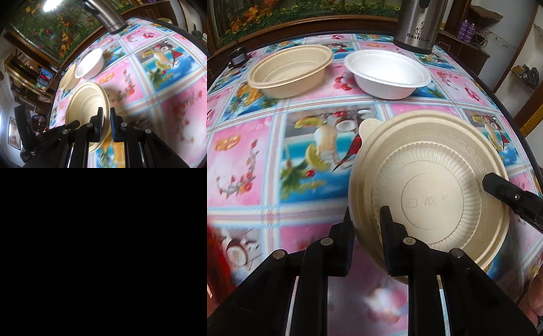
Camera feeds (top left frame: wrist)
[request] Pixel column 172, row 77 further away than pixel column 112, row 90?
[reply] Nope.
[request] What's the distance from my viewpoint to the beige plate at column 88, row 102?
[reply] About 200 mm.
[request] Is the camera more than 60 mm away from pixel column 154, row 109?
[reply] Yep.
